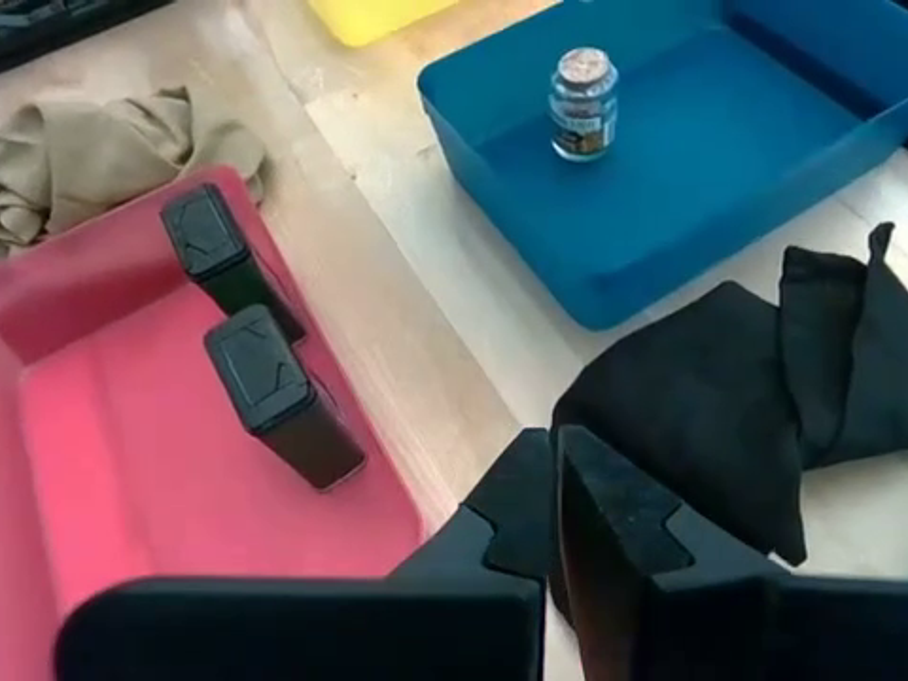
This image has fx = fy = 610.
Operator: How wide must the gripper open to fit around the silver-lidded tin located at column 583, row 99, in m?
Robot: Around 0.040 metres.
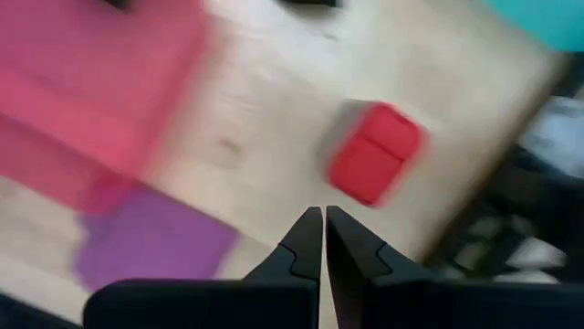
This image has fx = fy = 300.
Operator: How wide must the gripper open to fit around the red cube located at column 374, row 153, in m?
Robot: Around 0.042 metres.
